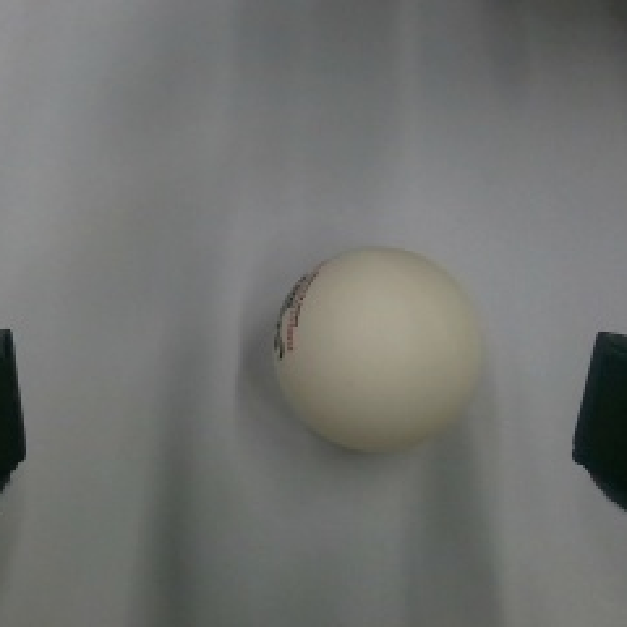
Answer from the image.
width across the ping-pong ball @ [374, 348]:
38 millimetres
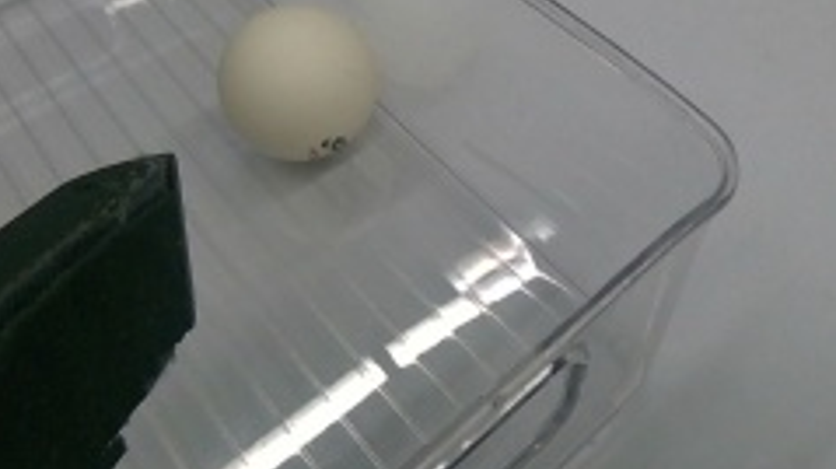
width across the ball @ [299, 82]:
42 millimetres
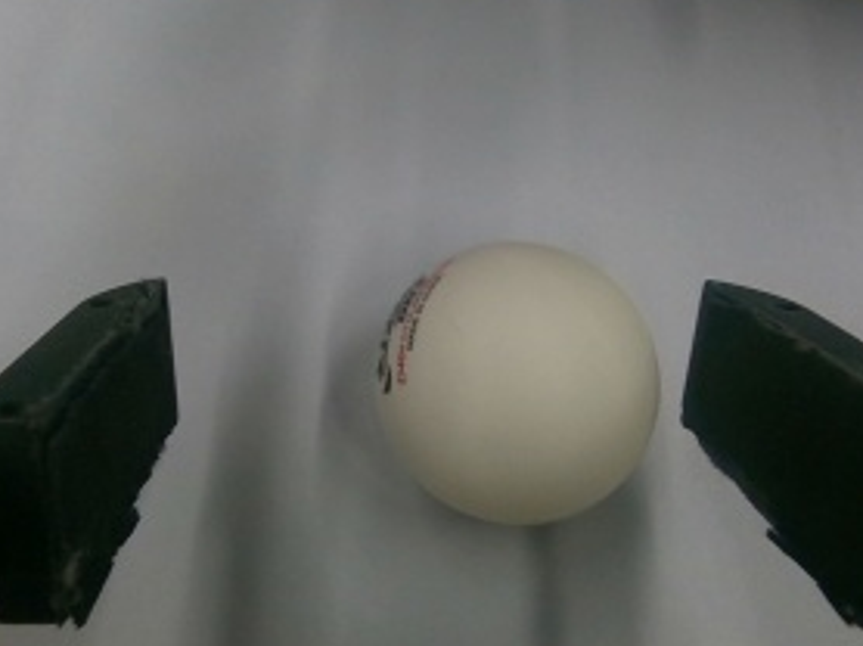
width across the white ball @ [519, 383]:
36 millimetres
